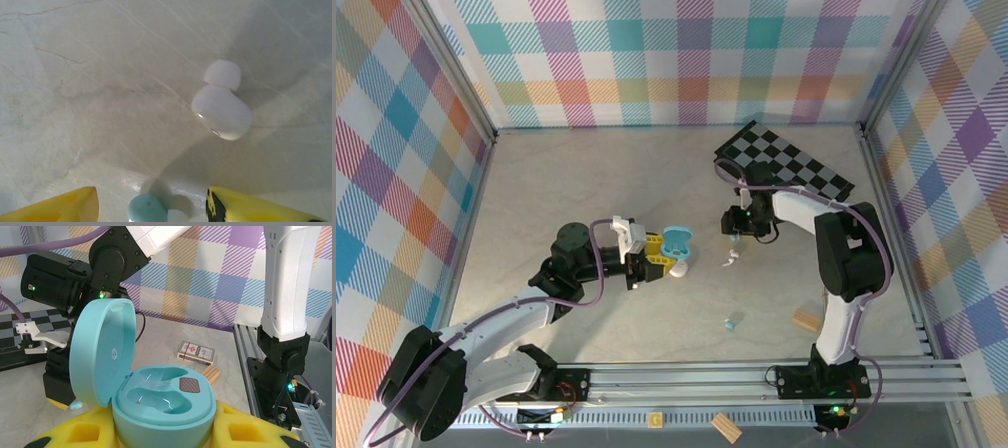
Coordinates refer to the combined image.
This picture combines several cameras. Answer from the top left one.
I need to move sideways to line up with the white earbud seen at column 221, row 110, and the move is 23 mm to the right.
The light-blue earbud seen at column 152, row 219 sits 11 mm from the gripper's fingertips.
